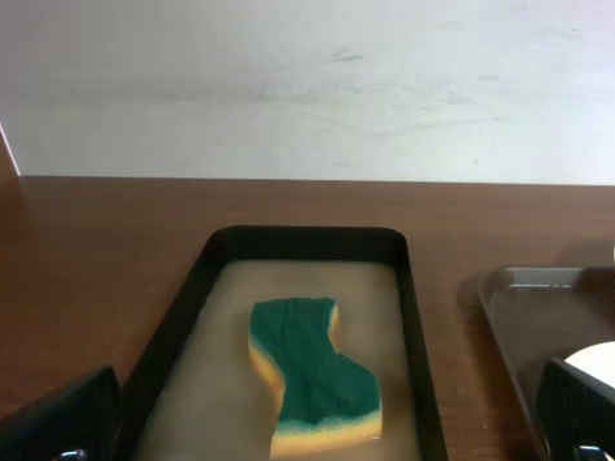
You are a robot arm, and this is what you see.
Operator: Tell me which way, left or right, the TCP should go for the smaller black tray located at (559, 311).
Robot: Compared with the jaws, the smaller black tray located at (559, 311) is off to the right.
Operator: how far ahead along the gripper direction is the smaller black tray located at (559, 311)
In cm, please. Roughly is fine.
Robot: In the pointing direction, the distance still to close between the jaws and the smaller black tray located at (559, 311) is 23 cm.
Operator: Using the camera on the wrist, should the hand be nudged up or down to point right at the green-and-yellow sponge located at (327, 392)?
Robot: In image space, the end effector points at the green-and-yellow sponge located at (327, 392) after moving down.
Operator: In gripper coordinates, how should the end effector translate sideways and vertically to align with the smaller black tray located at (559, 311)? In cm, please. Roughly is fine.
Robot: The sideways and vertical offset from the gripper's axis to the smaller black tray located at (559, 311) is 20 cm right and 15 cm down.
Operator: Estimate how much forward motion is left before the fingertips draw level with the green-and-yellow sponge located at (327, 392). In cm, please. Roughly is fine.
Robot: Measured along the approach axis, the fingertips are short of the green-and-yellow sponge located at (327, 392) by 12 cm.
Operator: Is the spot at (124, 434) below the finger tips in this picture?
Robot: Yes.
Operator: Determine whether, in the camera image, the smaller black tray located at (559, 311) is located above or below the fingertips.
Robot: In the camera image, the smaller black tray located at (559, 311) is above the fingertips.
